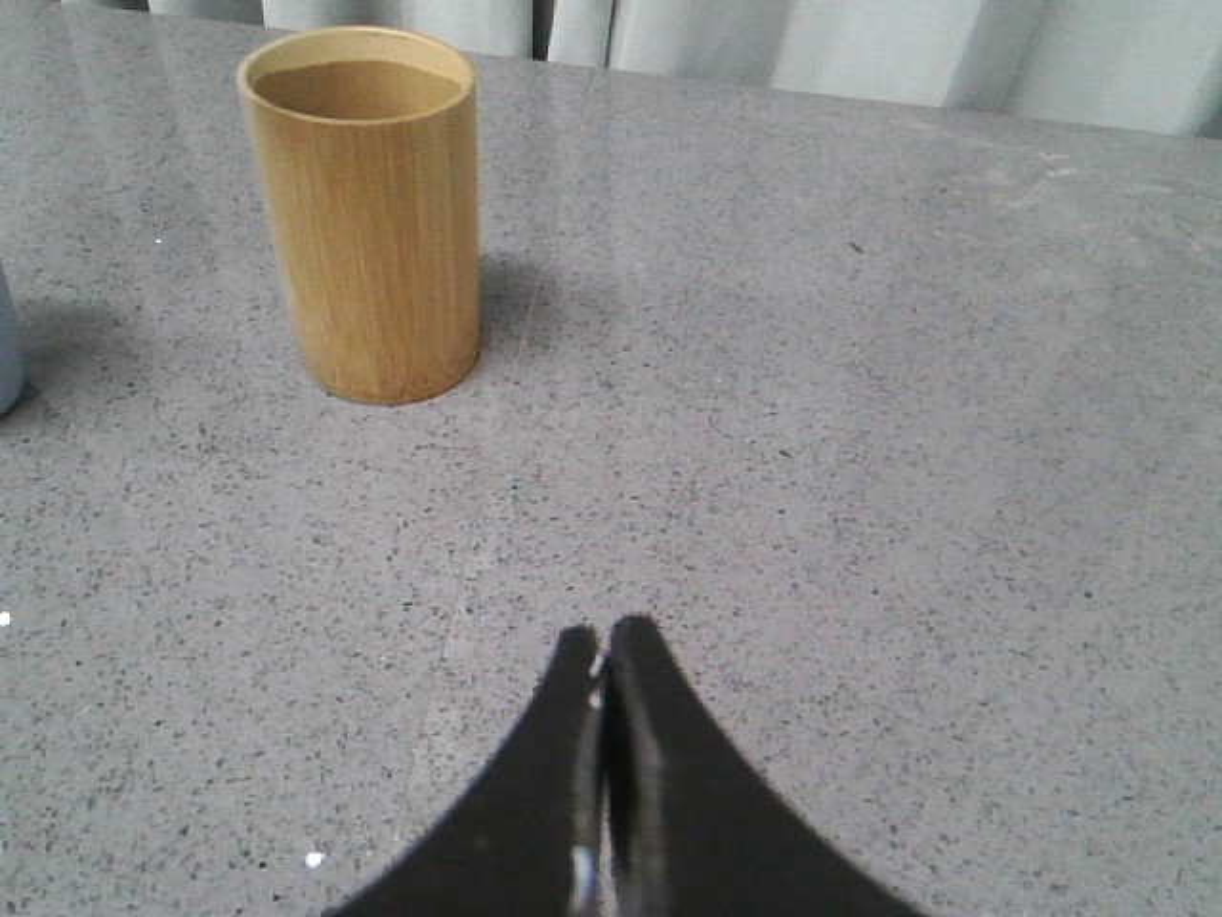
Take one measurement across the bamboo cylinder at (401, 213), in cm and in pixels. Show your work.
Actual size ≈ 7.8 cm
Endpoints: (268, 217), (476, 212)
Apparent size = sqrt((476 - 268)^2 + (217 - 212)^2) = 208 px
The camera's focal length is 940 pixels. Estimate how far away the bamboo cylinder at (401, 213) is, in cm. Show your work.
Distance from the camera = focal length * actual size / apparent size = 940 * 7.8 / 208 = 35.2 cm
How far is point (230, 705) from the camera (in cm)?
30.1
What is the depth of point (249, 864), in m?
0.27
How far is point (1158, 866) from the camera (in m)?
0.29
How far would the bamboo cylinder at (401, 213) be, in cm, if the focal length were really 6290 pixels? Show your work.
Distance from the camera = focal length * actual size / apparent size = 6290 * 7.8 / 208 = 235.9 cm
